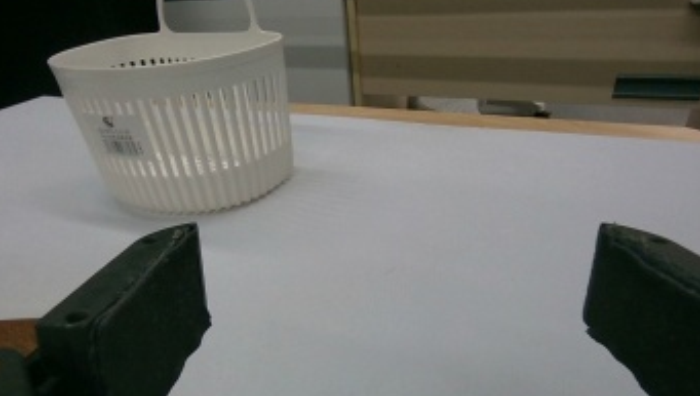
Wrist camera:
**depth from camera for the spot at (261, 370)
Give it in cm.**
18.6

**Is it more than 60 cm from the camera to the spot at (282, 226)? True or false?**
false

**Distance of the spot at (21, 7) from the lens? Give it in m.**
1.195

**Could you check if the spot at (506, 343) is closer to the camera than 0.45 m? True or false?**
true

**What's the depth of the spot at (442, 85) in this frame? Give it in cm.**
146.2

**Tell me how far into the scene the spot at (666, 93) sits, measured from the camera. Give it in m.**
1.225

